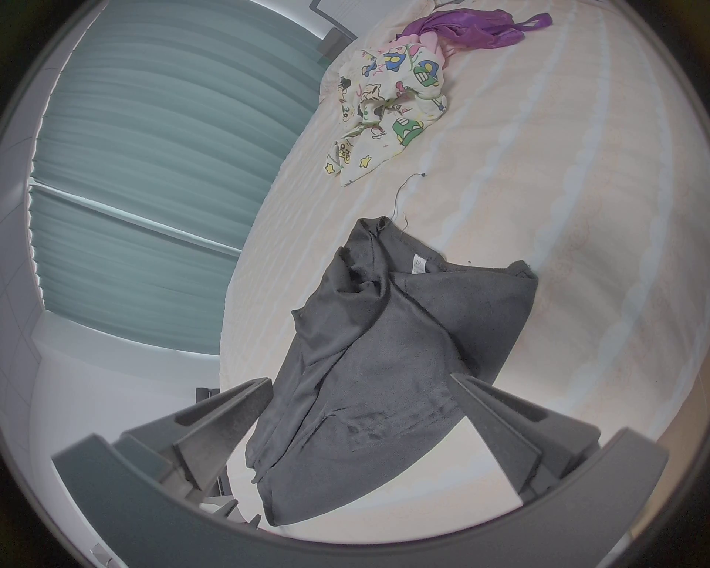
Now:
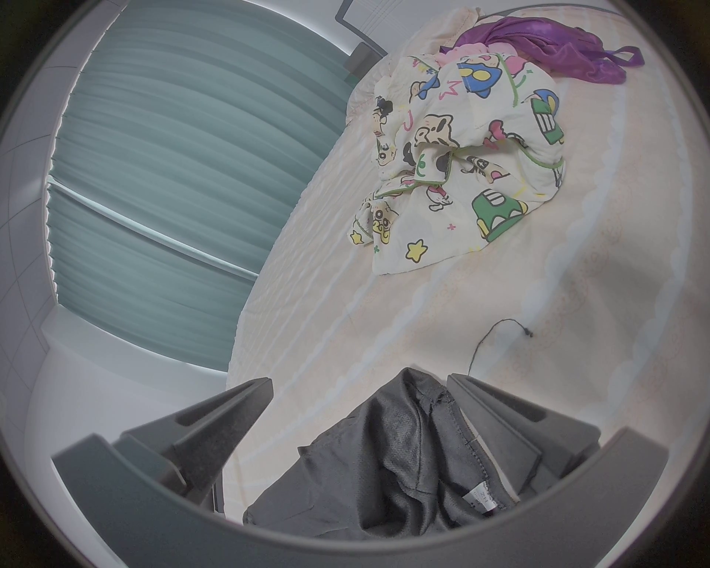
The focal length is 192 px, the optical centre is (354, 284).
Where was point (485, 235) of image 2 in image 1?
[401, 142]
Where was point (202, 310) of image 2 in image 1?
[190, 292]
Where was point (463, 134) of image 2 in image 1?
[385, 92]
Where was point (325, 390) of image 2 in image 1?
[311, 274]
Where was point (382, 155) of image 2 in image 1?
[345, 115]
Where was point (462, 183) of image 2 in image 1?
[388, 119]
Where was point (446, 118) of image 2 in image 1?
[377, 85]
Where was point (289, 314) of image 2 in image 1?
[279, 249]
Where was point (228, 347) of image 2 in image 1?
[218, 329]
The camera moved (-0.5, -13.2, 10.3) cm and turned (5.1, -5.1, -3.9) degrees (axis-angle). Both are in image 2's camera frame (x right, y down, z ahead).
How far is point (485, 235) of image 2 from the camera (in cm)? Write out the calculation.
Match in image 1: (401, 142)
Lens distortion: too large to triangulate
Depth by eye ≈ 13.3 cm
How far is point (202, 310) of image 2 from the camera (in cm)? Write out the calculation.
Match in image 1: (190, 292)
Lens distortion: too large to triangulate
Depth by eye ≈ 150.5 cm
